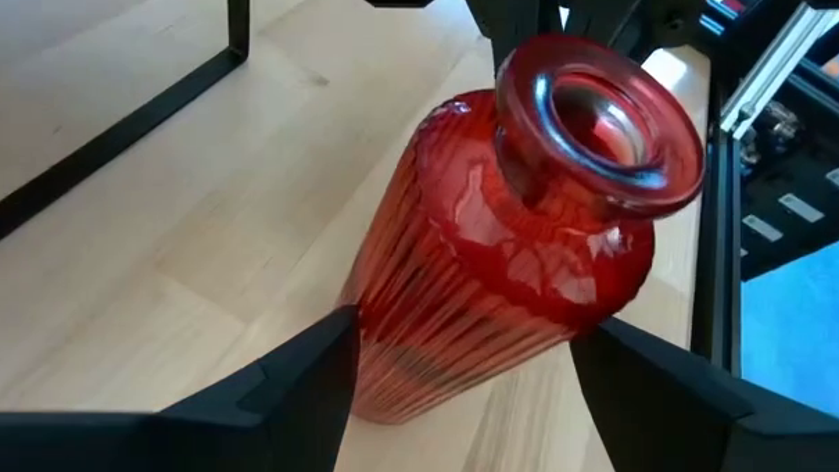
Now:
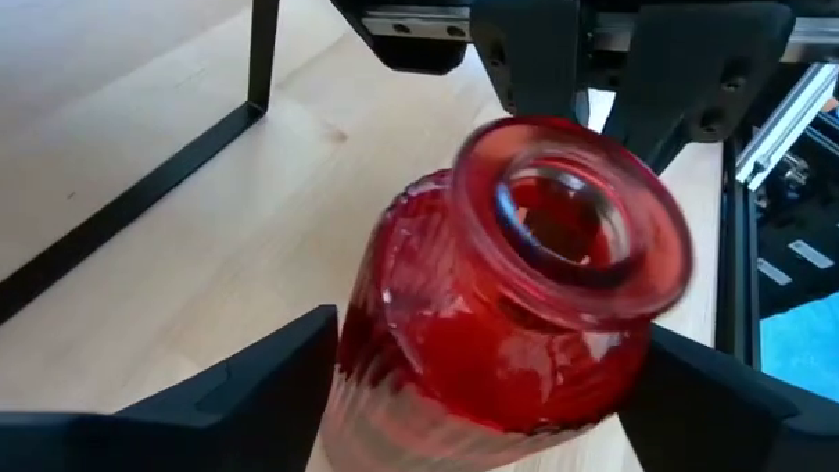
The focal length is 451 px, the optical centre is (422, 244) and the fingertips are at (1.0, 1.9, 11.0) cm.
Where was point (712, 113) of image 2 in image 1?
[674, 10]
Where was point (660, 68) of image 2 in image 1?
out of view
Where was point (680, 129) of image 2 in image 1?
[647, 28]
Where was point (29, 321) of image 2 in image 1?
[20, 243]
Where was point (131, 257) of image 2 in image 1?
[117, 188]
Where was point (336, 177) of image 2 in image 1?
[317, 118]
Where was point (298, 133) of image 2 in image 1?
[279, 79]
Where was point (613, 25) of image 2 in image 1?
out of view
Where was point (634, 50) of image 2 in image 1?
out of view
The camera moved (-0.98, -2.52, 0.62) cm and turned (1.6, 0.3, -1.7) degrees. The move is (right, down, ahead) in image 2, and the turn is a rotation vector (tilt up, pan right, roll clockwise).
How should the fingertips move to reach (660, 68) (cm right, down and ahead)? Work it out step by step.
In image 1: out of view, so can't triangulate
Estimated depth ≈ 10.1 cm
Right of the camera = (x - centre x) · depth / focal length = (660 - 422) · 10.1 / 451 = 5.3 cm
Down from the camera = (y - centre y) · depth / focal length = (68 - 244) · 10.1 / 451 = -3.9 cm
Offset = (right, down, depth) - fingertips = (5.3, -3.9, 10.1) - (1.0, 1.9, 11.0) = (4.3, -5.8, -0.9) cm
Between the fingers? no
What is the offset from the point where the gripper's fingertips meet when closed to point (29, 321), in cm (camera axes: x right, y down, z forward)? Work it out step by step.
In image 1: (20, 243)
Lens distortion: small
With the camera's turn undone = (20, 243) rotated by (-1.6, -0.3, 1.7) degrees = (16, 244)
Shift in y = 244 - 321 = -77 px
Pixels from centre = 244 - 244 = 0 px
Depth = (focal length · move down - pixels from centre · move ahead) / shift = (451 · (-2.52) - 0 · 0.62) / (-77) = (-1136.52 - 0) / (-77) = -1136.52 / (-77) = 14.8 cm
Right of the camera ≈ -13.1 cm
Down from the camera ≈ 2.6 cm
Offset = (right, down, depth) - fingertips = (-13.1, 2.6, 14.8) - (1.0, 1.9, 11.0) = (-14.1, 0.7, 3.8) cm
Between the fingers? no
